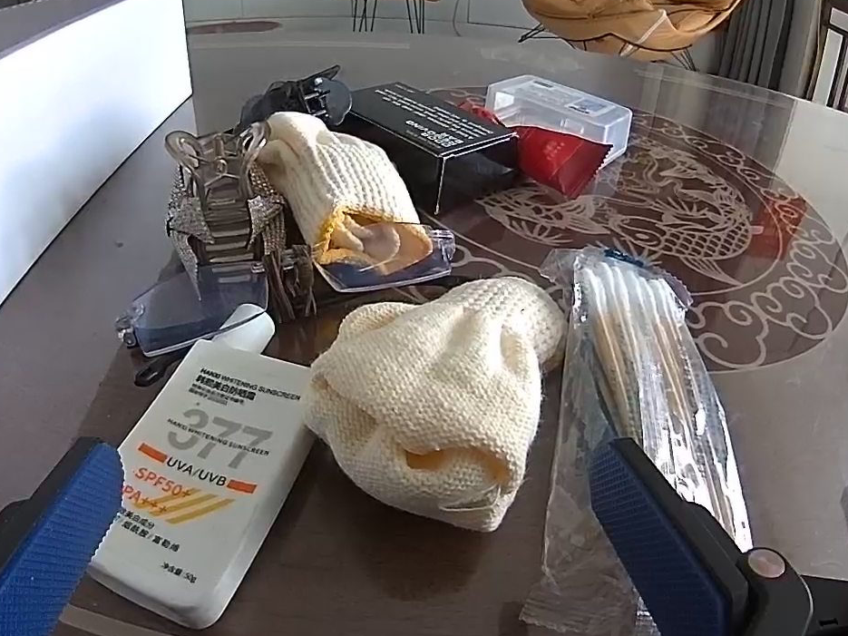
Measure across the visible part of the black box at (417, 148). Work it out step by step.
True size: about 9.2 cm
Edge pixels: (347, 117), (503, 187)
Apparent size = sqrt((503 - 347)^2 + (187 - 117)^2) = 171 px
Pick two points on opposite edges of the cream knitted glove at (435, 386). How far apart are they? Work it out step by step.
True size: about 5.5 cm
Edge pixels: (322, 353), (538, 417)
Apparent size = sqrt((538 - 322)^2 + (417 - 353)^2) = 225 px
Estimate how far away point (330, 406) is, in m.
0.14
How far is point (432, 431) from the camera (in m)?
0.12
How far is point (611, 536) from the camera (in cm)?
9.1
